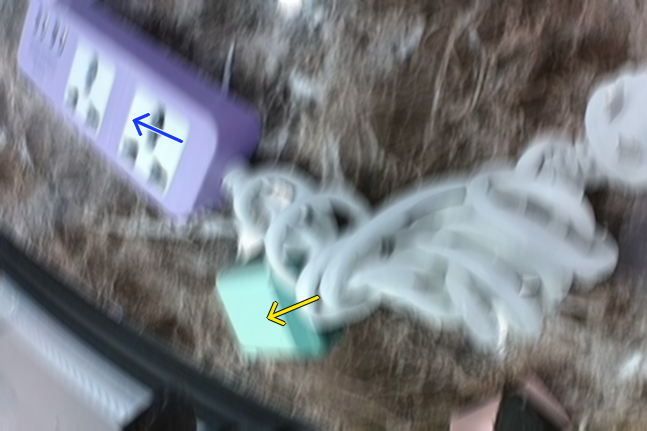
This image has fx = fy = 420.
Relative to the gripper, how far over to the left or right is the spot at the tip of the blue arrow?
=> Left: 8.8 centimeters
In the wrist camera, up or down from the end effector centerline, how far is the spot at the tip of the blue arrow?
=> Up: 4.9 centimeters
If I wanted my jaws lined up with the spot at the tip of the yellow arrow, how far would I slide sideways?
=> Left: 3.1 centimeters
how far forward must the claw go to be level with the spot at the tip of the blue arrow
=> 9.7 centimeters
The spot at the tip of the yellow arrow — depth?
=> 16.5 centimeters
